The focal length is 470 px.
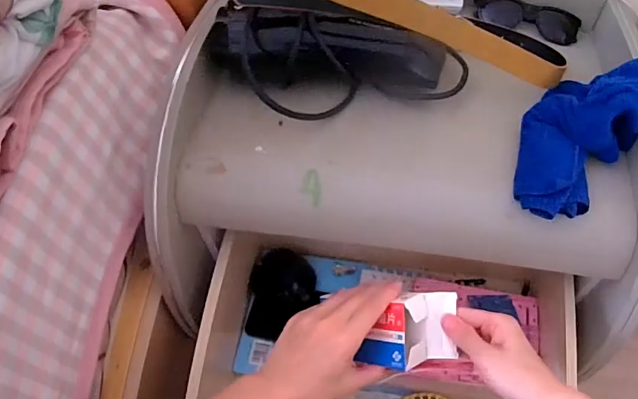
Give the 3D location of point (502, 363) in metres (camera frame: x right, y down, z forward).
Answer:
(0.143, 0.128, 0.329)

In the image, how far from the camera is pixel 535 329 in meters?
0.513

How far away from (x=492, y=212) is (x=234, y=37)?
0.290m

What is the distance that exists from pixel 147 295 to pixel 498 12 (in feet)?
1.833

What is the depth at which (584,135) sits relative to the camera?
0.391 metres

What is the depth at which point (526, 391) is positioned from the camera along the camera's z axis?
0.314 metres

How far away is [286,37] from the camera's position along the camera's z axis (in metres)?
0.439

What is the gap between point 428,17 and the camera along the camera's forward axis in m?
0.403

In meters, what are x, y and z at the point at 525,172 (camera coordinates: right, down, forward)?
(0.183, -0.028, 0.389)

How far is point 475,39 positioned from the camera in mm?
409

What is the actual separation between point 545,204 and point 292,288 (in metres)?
0.343

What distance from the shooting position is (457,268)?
59.1cm

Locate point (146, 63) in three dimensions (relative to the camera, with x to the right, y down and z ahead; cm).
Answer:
(-20.6, -16.3, 50.3)

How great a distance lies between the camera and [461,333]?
36.4cm

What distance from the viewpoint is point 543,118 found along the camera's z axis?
409 mm
